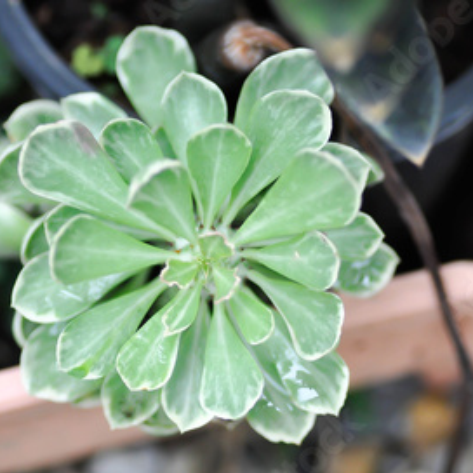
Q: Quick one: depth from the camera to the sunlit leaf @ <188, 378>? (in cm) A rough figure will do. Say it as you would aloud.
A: thirty-four centimetres
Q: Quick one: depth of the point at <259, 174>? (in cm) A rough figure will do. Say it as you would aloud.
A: thirty-four centimetres
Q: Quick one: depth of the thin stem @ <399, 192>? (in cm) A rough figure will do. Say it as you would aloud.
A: thirty-seven centimetres
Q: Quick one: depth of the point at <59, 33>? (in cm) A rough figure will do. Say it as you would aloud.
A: forty-one centimetres
